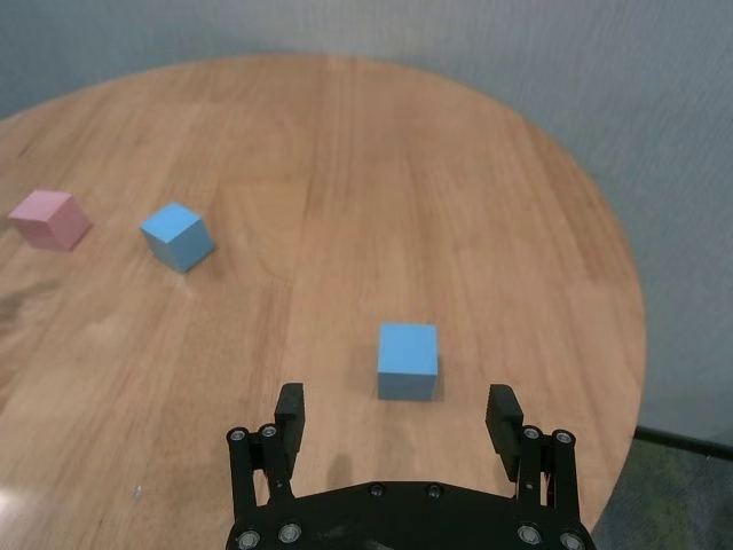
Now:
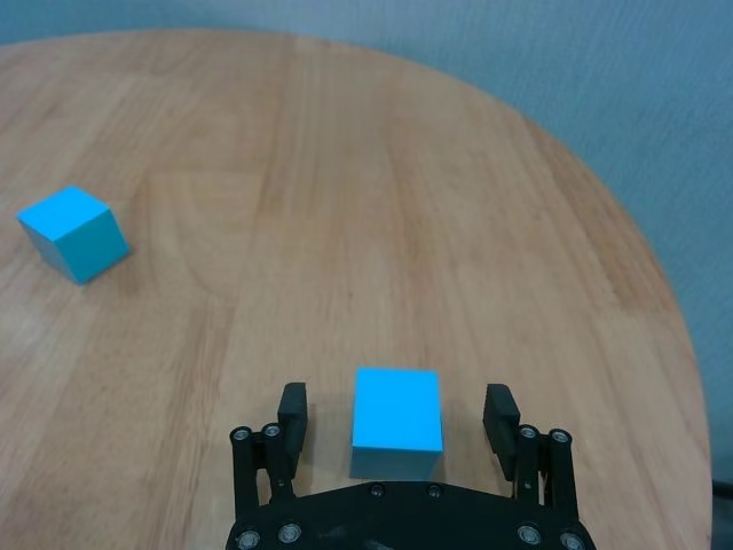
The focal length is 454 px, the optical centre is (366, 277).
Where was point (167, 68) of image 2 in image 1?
[224, 94]
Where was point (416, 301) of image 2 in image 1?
[427, 278]
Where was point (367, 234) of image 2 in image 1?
[389, 227]
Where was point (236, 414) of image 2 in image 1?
[299, 359]
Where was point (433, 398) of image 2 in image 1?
[432, 341]
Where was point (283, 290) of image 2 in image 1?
[327, 273]
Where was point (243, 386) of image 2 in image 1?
[302, 341]
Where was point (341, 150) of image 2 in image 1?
[369, 159]
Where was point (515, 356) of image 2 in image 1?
[501, 317]
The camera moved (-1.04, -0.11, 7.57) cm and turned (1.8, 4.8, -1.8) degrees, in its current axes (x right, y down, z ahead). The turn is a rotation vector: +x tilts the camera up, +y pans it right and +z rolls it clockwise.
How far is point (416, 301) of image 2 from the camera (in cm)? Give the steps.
In image 1: (427, 278)
Lens distortion: small
Corrected for the turn = (427, 278) rotated by (-1.8, -4.8, 1.8) degrees = (388, 294)
Disparity in x = 388 − 416 = -28 px
Pixels from centre = 388 − 366 = 22 px
Depth = (focal length × move right − pixels from centre × move ahead) / disparity = (454 × (-1.04) − 22 × 7.57) / (-28) = (-472.16 − 166.54) / (-28) = -638.7 / (-28) = 22.8 cm
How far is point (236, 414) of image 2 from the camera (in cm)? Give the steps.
In image 1: (299, 359)
Lens distortion: small
Corrected for the turn = (299, 359) rotated by (-1.8, -4.8, 1.8) degrees = (256, 372)
Disparity in y = 372 − 414 = -42 px
Pixels from centre = 372 − 277 = 95 px
Depth = (focal length × move down − pixels from centre × move ahead) / disparity = (454 × (-0.11) − 95 × 7.57) / (-42) = (-49.94 − 719.15) / (-42) = -769.09 / (-42) = 18.3 cm
